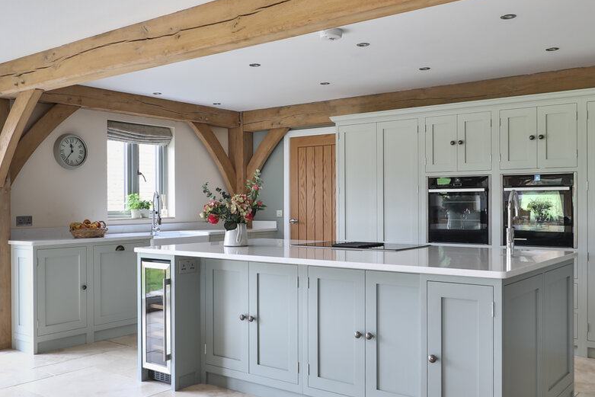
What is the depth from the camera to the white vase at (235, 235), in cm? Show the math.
Edge pixels: (224, 235), (247, 235)
True size parallel to the image plane: about 16.1 cm
Size in the image = 247 - 224 = 23 px
Focal length: about 570 px
Distance = focal length * true size / size in the image = 570 * 16.1 / 23 = 399.0 cm
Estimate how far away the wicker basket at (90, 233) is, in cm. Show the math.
Edge pixels: (71, 233), (106, 231)
True size parallel to the image plane: about 33.0 cm
Size in the image = sqrt((106 - 71)^2 + (233 - 231)^2) = 35 px
Distance = focal length * true size / size in the image = 570 * 33.0 / 35 = 537.4 cm
